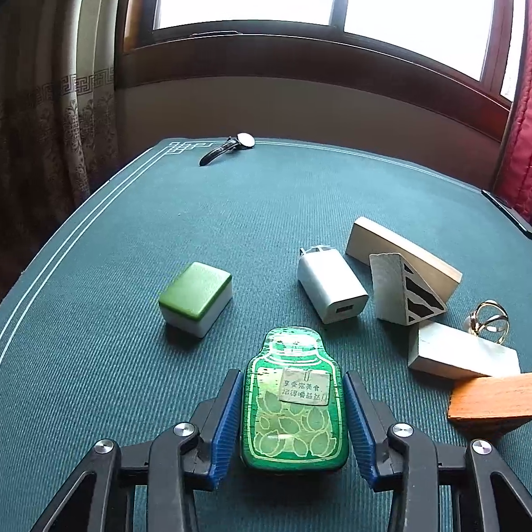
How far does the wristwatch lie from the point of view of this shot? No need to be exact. Depth: 343 mm.
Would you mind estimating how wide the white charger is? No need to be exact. 32 mm or so.
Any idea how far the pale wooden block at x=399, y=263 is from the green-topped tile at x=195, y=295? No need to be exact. ~112 mm
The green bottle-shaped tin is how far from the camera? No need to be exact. It's roughly 101 mm from the lens.
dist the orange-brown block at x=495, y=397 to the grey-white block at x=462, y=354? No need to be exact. Estimated: 35 mm.
